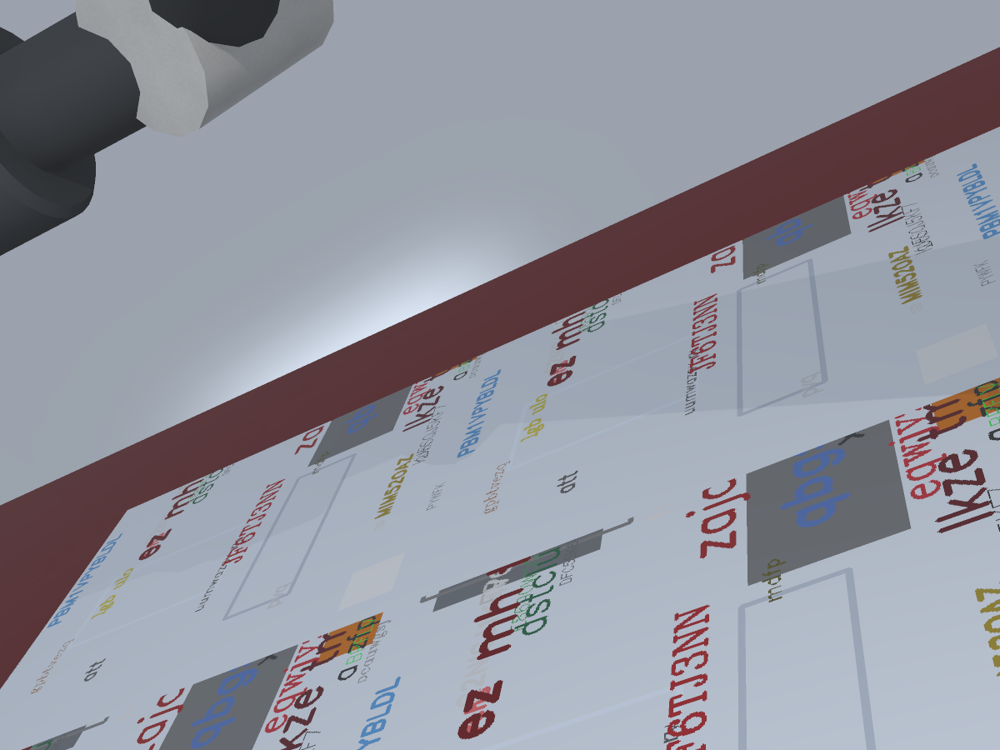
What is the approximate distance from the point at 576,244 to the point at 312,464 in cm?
353.6

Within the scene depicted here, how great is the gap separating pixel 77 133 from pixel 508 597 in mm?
382

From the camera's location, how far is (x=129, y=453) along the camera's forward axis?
5101 millimetres

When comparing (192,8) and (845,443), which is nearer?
(192,8)

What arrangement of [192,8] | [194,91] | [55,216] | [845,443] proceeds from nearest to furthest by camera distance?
[192,8] < [194,91] < [55,216] < [845,443]

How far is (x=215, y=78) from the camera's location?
409mm

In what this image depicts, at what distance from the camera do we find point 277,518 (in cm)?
100.8

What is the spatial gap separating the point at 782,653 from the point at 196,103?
32.8 cm

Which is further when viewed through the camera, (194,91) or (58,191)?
(58,191)

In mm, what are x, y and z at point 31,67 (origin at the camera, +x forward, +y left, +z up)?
(431, 142, 93)

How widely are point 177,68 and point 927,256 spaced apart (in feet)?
1.806

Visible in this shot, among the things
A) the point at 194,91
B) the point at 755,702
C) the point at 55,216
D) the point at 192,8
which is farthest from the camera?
the point at 755,702

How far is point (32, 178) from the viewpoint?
44.2 centimetres

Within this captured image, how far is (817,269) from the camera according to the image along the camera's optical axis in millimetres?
904

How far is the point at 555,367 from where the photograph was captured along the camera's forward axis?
3.239 ft

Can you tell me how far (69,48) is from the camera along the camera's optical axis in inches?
16.78

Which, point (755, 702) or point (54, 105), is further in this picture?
point (755, 702)

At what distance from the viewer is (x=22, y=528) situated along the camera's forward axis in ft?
16.303

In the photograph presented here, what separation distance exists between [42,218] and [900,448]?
0.410 metres

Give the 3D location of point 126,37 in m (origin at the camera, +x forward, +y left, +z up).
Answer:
(0.415, 0.109, 0.098)

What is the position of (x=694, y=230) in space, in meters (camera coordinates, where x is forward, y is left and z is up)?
(4.093, -0.559, 0.415)

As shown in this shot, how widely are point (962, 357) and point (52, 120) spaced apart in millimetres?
470

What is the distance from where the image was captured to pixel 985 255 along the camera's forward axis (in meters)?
0.802
